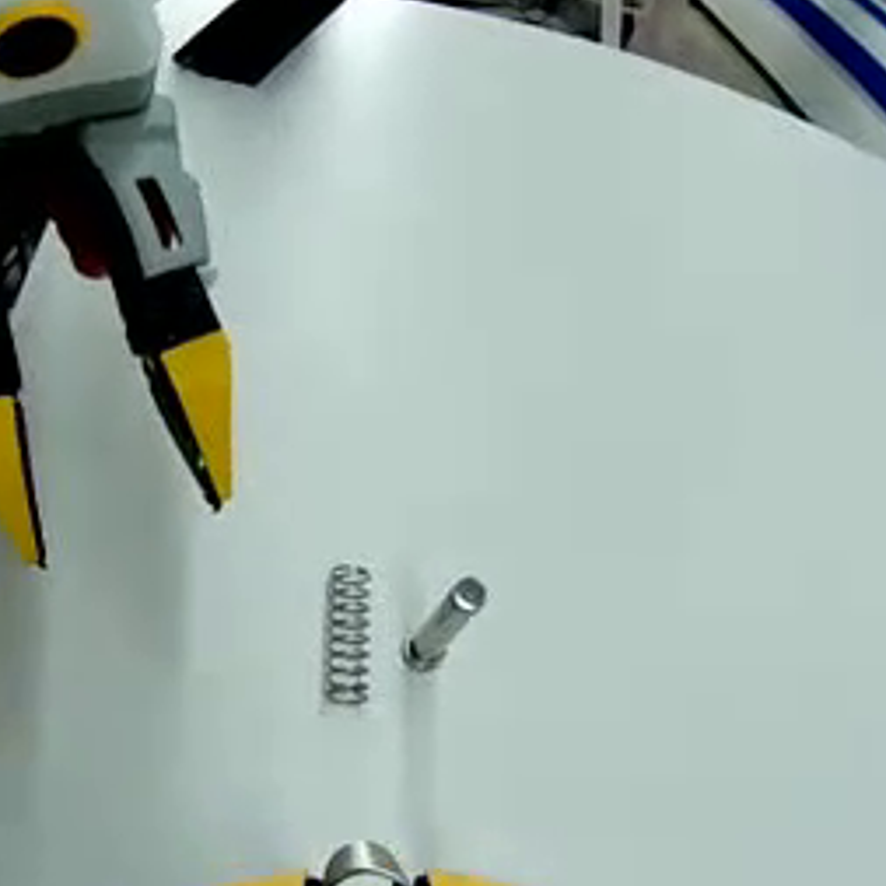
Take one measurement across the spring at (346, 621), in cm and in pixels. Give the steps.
Actual size ≈ 5.3 cm
Edge pixels: (346, 565), (346, 705)
Size in pixels = 705 − 565 = 140 px
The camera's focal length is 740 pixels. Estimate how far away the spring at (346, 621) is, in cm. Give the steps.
Depth = focal length × actual size ÷ size in pixels = 740 × 5.3 ÷ 140 = 28.0 cm
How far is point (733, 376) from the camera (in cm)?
39.4
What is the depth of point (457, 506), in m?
0.313
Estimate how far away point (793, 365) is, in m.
0.415
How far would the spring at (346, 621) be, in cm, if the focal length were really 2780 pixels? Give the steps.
Depth = focal length × actual size ÷ size in pixels = 2780 × 5.3 ÷ 140 = 105.2 cm
